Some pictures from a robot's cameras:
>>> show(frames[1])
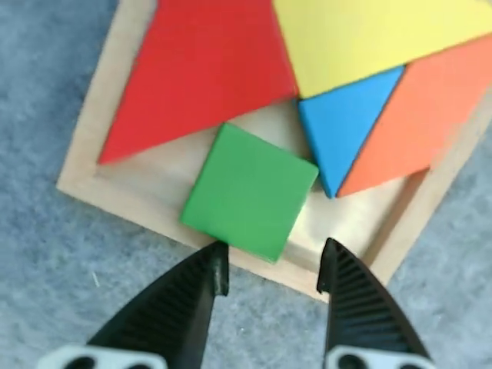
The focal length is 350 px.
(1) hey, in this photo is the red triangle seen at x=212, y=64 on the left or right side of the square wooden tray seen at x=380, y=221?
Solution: left
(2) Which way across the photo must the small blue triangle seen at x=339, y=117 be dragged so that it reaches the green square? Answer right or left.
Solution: left
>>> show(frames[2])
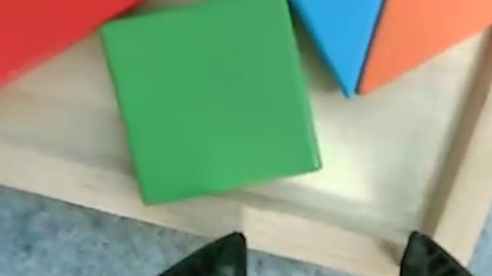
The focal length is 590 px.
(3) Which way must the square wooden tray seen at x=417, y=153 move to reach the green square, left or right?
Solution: left
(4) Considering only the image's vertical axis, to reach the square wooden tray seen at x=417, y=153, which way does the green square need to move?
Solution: down
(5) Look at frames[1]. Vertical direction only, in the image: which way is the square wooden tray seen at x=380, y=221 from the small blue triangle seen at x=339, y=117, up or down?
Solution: down
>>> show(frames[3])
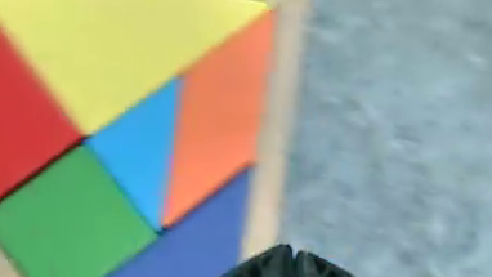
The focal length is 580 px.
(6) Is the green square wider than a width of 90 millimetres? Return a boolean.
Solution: false
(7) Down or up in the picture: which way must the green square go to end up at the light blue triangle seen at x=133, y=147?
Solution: up
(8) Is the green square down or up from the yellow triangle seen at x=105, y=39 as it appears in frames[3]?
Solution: down
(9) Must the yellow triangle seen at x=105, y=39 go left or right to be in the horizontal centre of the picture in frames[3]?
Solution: right
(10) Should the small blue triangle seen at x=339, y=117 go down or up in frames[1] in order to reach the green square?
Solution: down
